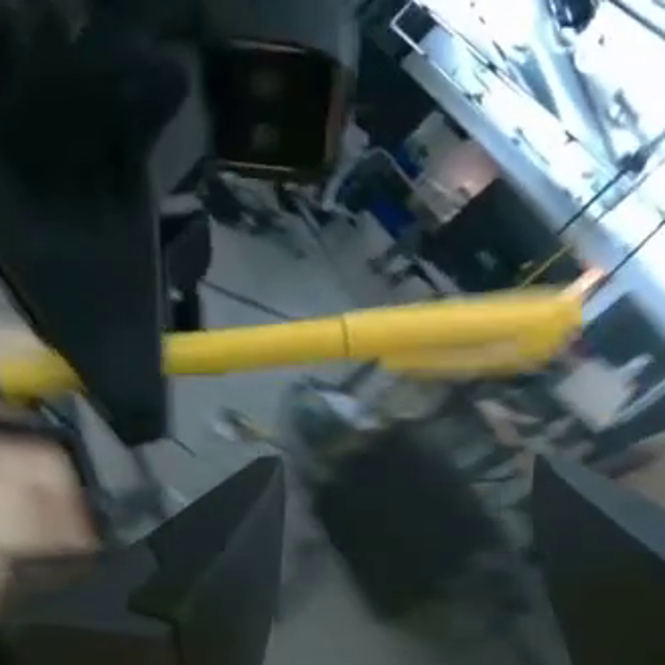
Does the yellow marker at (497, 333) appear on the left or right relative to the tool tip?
right

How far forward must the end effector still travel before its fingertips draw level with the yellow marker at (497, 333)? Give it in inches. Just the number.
1.7

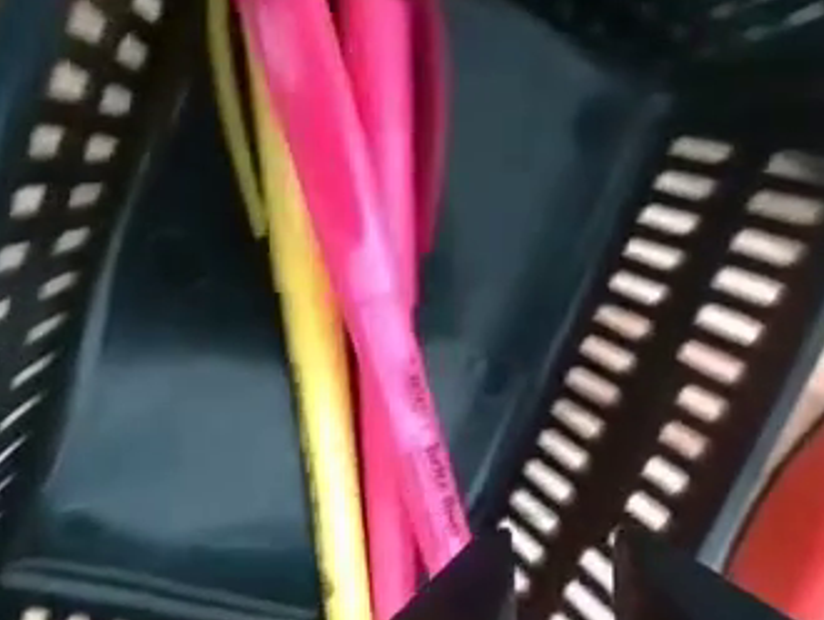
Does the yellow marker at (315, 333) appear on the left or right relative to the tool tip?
left

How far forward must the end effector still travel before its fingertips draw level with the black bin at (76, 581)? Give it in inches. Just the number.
1.2

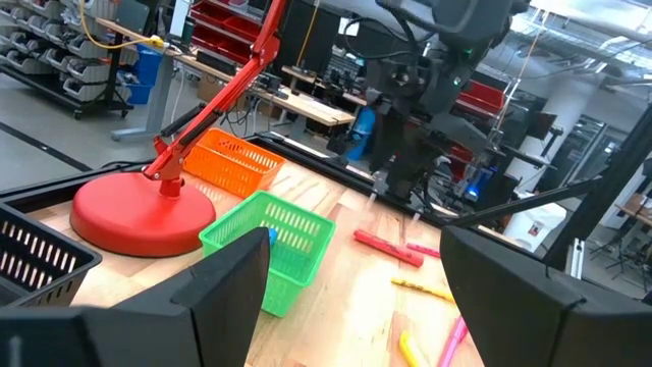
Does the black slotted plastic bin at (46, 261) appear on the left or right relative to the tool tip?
left

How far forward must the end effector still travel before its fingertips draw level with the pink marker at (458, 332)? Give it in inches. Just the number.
8.9

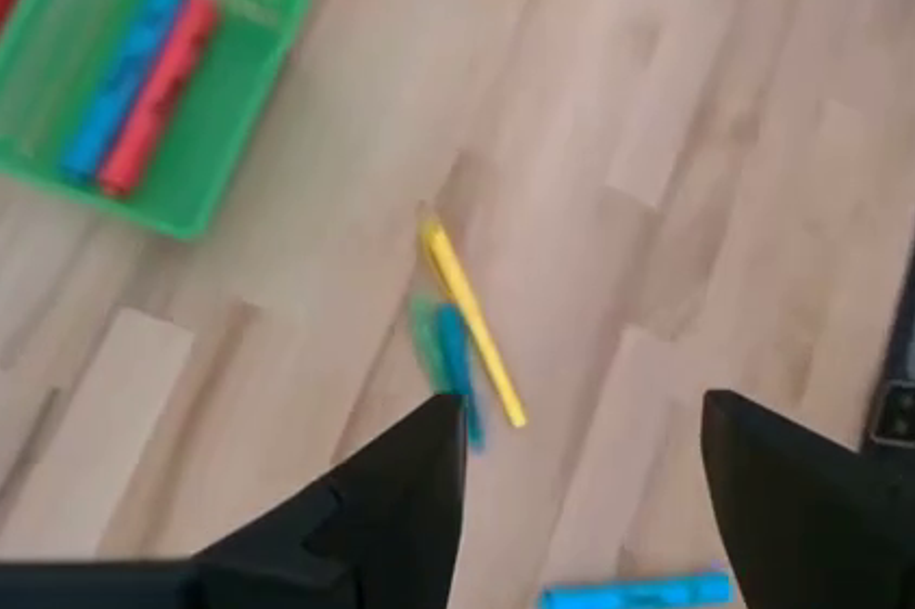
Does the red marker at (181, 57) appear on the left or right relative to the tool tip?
left

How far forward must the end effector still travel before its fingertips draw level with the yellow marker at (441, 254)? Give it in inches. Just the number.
12.0

